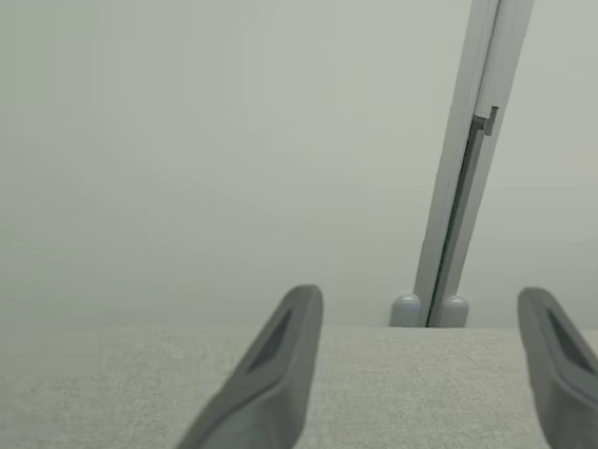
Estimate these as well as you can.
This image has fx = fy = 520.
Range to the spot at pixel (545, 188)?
63.6 cm
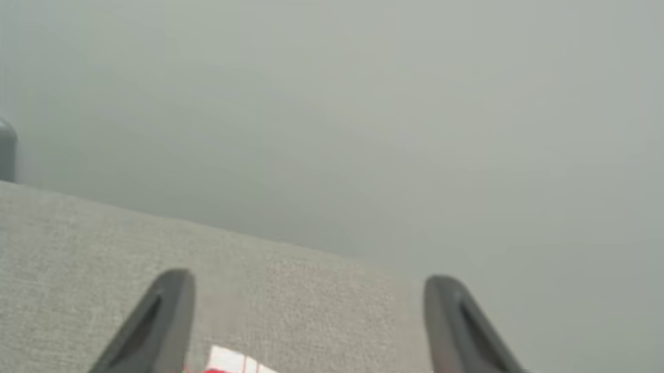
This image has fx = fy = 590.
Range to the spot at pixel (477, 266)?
75.0 cm
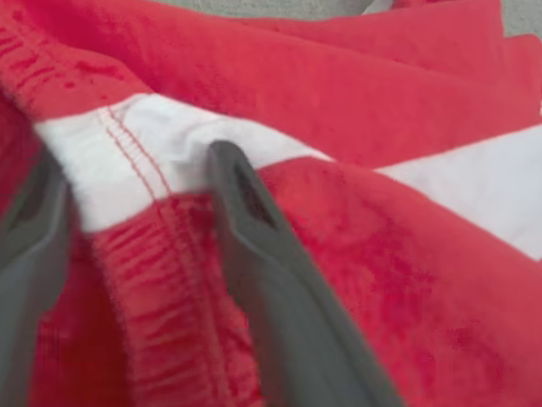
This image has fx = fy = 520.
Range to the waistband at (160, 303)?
9.9 cm
